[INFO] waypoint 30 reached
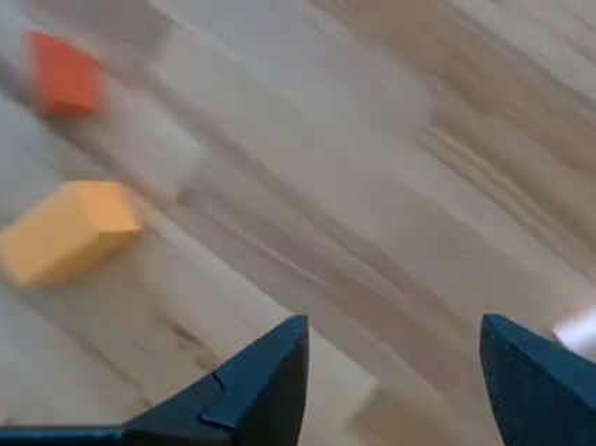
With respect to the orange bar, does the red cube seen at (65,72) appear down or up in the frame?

up

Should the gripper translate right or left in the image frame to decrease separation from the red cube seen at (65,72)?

left

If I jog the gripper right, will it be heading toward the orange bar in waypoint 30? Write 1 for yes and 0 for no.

0

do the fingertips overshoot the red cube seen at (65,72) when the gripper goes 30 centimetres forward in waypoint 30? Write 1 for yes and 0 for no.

1

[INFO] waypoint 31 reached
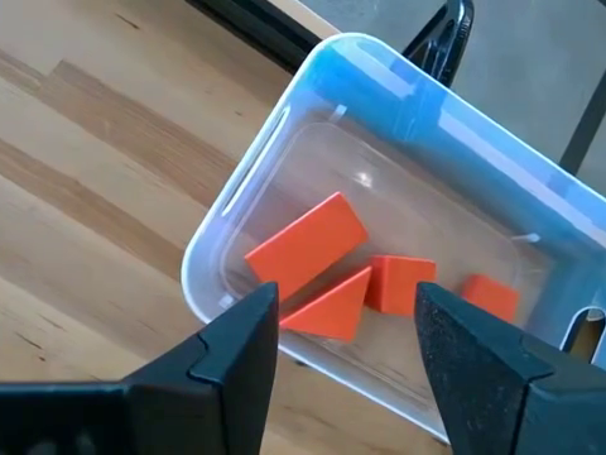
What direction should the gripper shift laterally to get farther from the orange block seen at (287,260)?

right

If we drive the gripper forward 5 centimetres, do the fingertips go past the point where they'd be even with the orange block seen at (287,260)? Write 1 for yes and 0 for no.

0

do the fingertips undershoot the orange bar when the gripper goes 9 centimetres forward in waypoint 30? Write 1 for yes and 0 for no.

1

